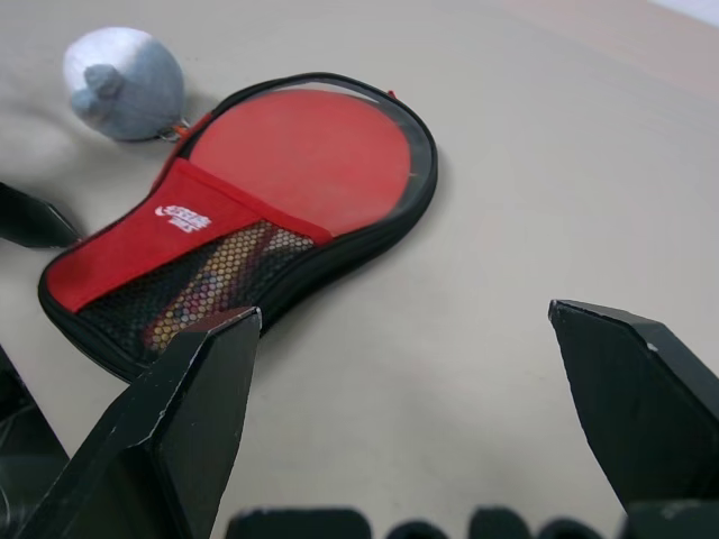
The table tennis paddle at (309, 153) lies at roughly 0.303 metres from the camera.
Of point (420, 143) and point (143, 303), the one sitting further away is point (420, 143).
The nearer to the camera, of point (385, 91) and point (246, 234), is point (246, 234).
